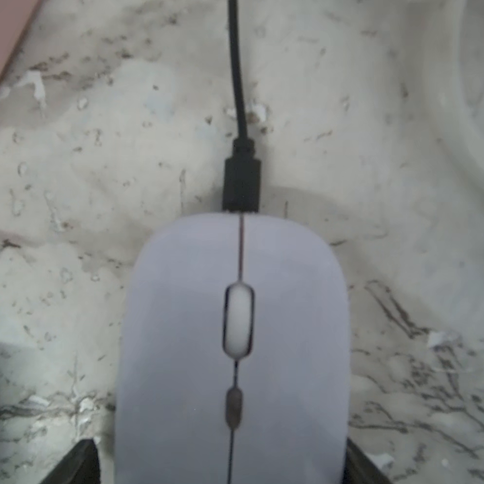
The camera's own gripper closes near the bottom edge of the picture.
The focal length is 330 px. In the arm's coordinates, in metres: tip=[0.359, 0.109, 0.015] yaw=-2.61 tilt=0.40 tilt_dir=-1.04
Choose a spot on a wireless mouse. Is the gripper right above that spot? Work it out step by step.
Wireless mouse: at (232, 389)
Where the gripper would land: (206, 461)
Error right in the image ~ 0.005 m
Error up in the image ~ 0.026 m
Image right, in the arm's axes = (cos(yaw), sin(yaw)) = (cos(-2.61), sin(-2.61)) = (-0.862, -0.507)
Image up, in the arm's axes = (-sin(yaw), cos(yaw)) = (0.507, -0.862)
Move = error right * image right + error up * image up = 0.005 * (-0.862, -0.507) + 0.026 * (0.507, -0.862) = (0.009, -0.025) m
Goal = tip + move = (0.359, 0.109) + (0.009, -0.025) = (0.368, 0.084) m
Length of the move = sqrt(0.009**2 + (-0.025)**2) = 0.027 m
Lined up (within 0.02 m)? 0.027 >= 0.02, so no
